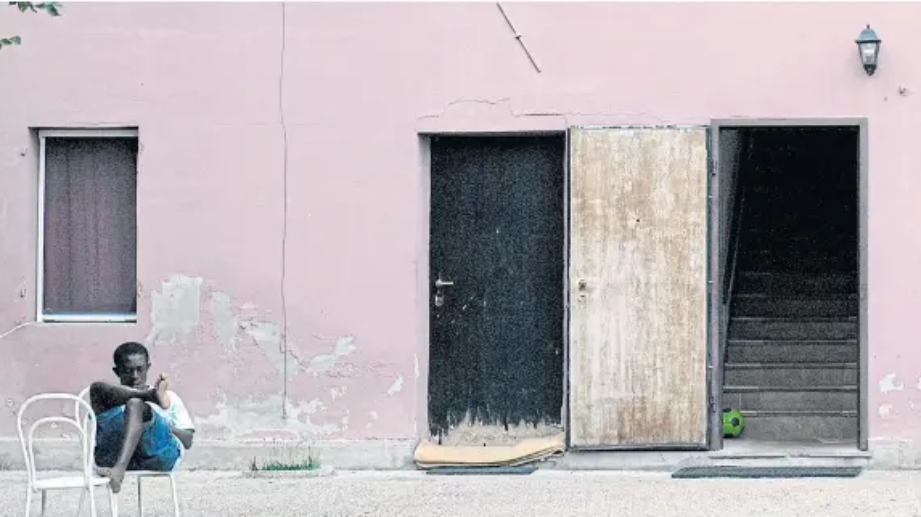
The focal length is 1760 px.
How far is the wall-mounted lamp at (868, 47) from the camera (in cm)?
1189.1
